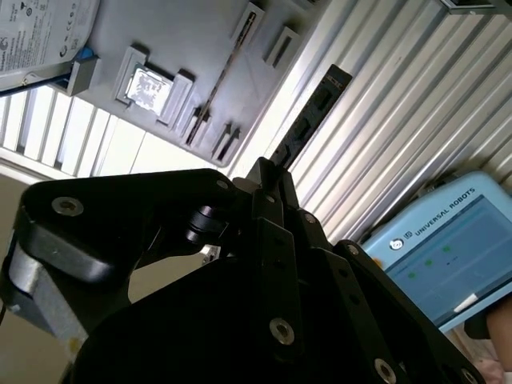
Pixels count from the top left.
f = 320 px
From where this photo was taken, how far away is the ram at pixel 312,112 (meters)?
0.135 m
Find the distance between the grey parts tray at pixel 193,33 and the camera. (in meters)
0.288 m
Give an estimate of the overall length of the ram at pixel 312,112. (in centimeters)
5.0 cm
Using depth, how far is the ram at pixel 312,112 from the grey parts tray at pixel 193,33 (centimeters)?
20.6 cm
